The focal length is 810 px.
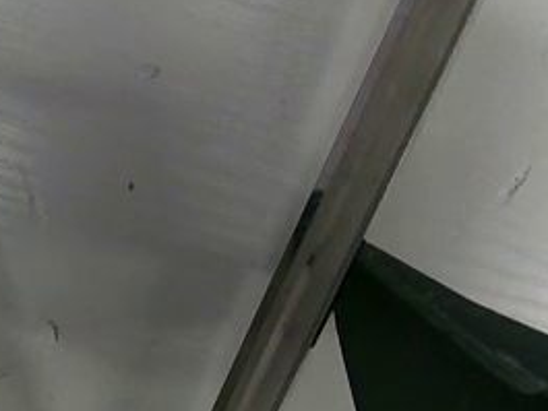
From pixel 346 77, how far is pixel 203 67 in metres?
0.024

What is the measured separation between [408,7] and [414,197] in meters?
0.034

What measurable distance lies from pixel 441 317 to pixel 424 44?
0.170 ft

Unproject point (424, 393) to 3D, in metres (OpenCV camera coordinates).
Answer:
(0.019, 0.025, 0.113)

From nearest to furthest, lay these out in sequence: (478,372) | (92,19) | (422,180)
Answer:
(478,372)
(92,19)
(422,180)

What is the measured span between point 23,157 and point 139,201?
0.072ft

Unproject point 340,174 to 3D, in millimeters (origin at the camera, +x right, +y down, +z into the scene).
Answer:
(11, -6, 148)

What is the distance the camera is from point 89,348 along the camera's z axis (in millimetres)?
154

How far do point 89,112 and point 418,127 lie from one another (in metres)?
0.057

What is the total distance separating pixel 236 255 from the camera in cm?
15.1

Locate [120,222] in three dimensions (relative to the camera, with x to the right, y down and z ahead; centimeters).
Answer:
(-2.8, 0.3, 14.5)

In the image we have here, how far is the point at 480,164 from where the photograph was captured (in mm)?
152

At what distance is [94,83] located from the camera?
0.440 feet

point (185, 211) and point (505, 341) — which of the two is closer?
point (505, 341)

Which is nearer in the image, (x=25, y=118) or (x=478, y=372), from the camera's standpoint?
(x=478, y=372)

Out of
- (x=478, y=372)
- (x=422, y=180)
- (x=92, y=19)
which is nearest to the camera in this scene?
(x=478, y=372)

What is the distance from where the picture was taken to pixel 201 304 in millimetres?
154

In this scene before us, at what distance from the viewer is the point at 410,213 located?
15.3cm

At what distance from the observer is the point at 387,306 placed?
0.416 ft

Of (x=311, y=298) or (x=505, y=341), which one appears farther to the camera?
(x=311, y=298)

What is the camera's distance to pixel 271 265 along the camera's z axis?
153 millimetres

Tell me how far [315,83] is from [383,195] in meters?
0.025

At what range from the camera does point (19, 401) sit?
6.17 inches
